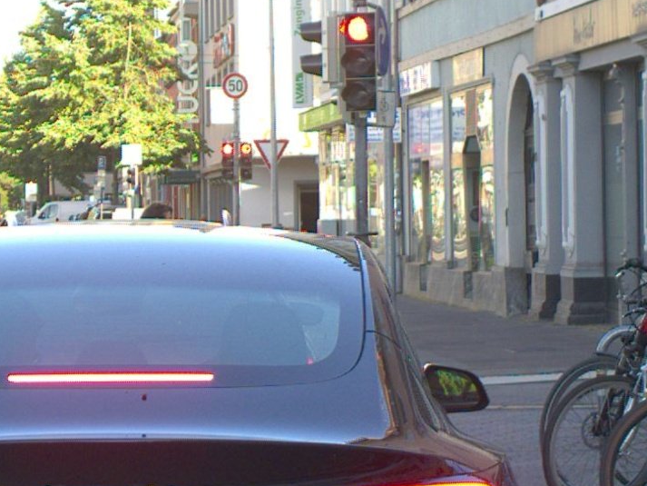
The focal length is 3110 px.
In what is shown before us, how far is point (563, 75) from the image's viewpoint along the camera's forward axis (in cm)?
4077

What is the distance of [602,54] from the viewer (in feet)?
123

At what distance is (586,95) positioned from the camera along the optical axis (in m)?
39.3

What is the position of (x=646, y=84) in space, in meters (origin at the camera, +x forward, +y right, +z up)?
(37.64, 3.86, 1.89)

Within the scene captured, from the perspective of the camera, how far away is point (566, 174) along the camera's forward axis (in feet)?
130

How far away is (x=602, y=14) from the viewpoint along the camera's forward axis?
37.2m

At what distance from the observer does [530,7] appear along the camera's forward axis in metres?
43.4

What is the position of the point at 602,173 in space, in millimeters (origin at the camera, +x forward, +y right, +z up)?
(37652, 3337, 824)

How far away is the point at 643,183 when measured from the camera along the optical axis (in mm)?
37618

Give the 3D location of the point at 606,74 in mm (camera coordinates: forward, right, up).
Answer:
(37527, 3377, 1998)

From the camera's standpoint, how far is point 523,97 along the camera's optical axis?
4417 cm

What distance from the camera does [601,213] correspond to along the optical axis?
37658 millimetres
